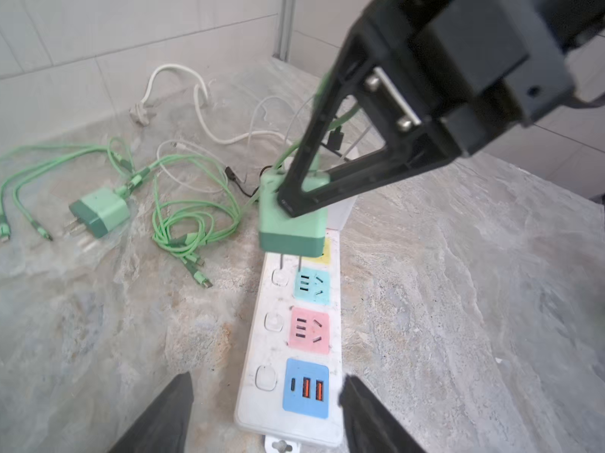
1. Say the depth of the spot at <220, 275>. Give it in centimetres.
26.2 centimetres
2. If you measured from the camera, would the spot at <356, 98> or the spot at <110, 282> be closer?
the spot at <356, 98>
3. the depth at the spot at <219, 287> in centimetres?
25.4 centimetres
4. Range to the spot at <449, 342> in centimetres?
27.7 centimetres
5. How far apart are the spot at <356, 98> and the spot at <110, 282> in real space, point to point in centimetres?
26.4 centimetres
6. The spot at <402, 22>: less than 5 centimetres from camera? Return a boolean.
false
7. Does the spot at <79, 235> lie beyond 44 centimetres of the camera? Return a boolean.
false
